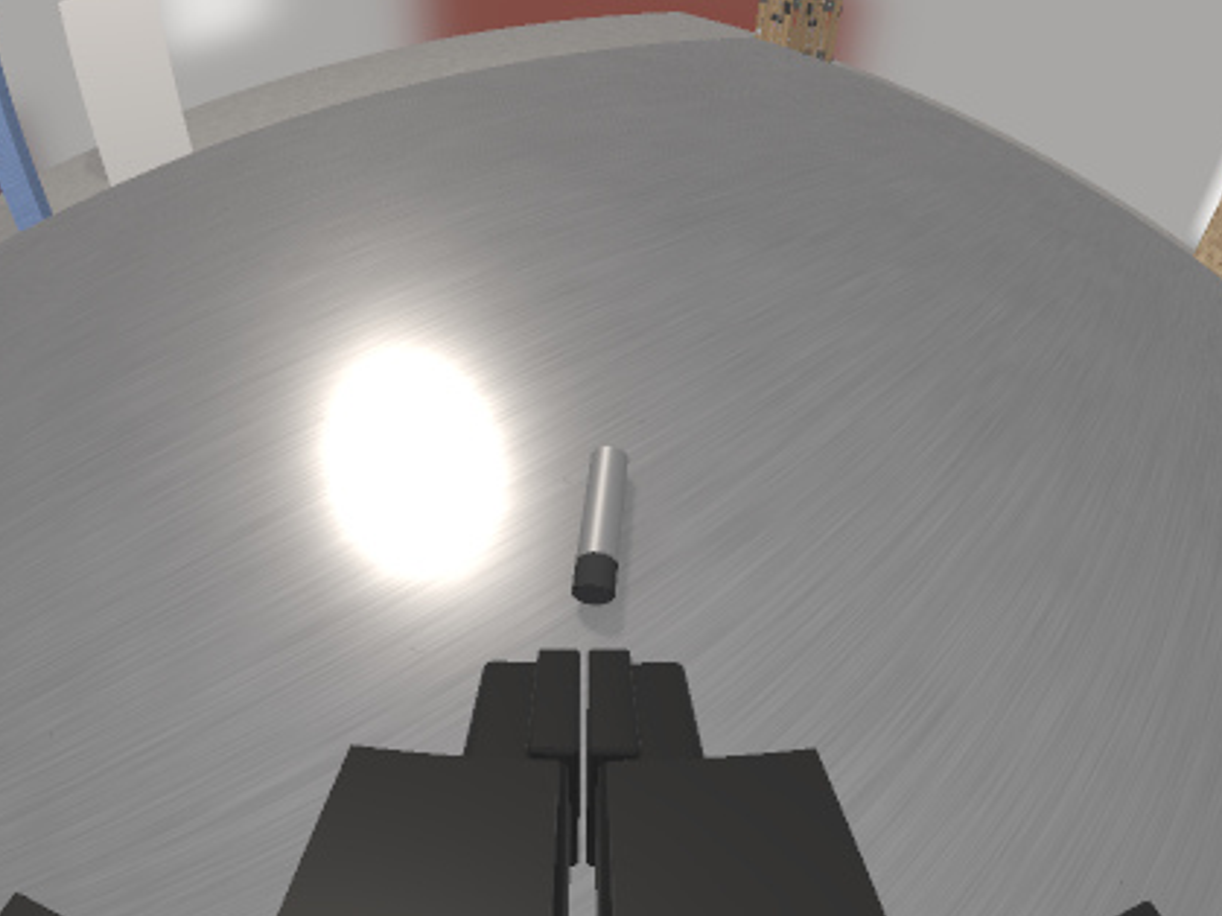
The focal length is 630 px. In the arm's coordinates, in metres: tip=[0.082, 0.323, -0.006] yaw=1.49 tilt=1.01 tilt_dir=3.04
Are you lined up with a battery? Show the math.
Battery: pixel (602, 526)
Spot straight below the gripper: (578, 774)
Error right in the image ~ 0.005 m
Error up in the image ~ 0.059 m
Image right, in the arm's axes = (cos(yaw), sin(yaw)) = (cos(1.49), sin(1.49)) = (0.081, 0.997)
Image up, in the arm's axes = (-sin(yaw), cos(yaw)) = (-0.997, 0.081)
Move = error right * image right + error up * image up = 0.005 * (0.081, 0.997) + 0.059 * (-0.997, 0.081) = (-0.058, 0.010) m
New position = tip + move = (0.082, 0.323) + (-0.058, 0.010) = (0.024, 0.333) m
Length of the move = sqrt((-0.058)**2 + 0.010**2) = 0.059 m
Lined up (within 0.02 m)? 0.059 >= 0.02, so no
